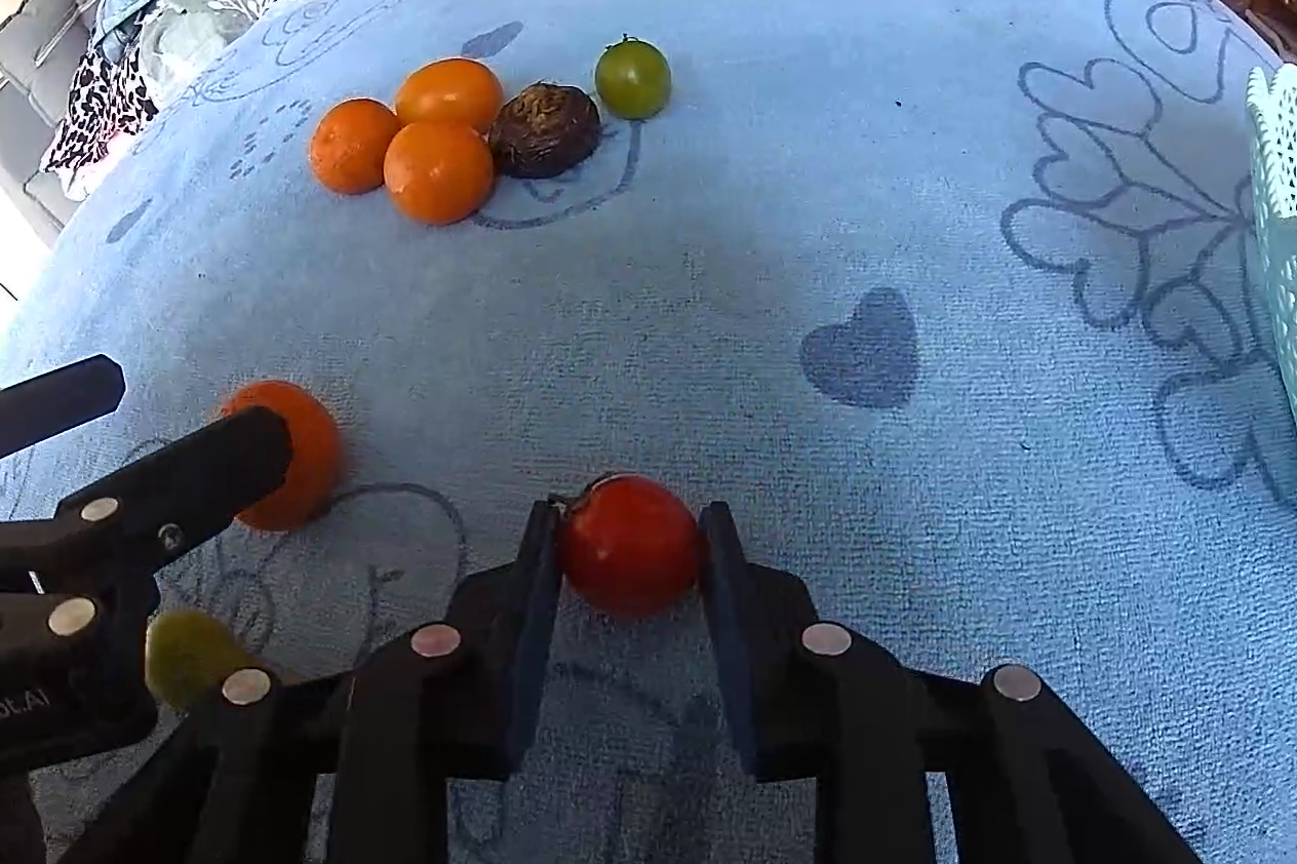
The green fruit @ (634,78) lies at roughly 21.2 cm from the camera.
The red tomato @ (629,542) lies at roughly 10.8 cm from the camera.
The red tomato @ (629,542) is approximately 2.6 cm in width.
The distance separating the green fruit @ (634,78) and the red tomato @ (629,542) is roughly 17.0 cm.
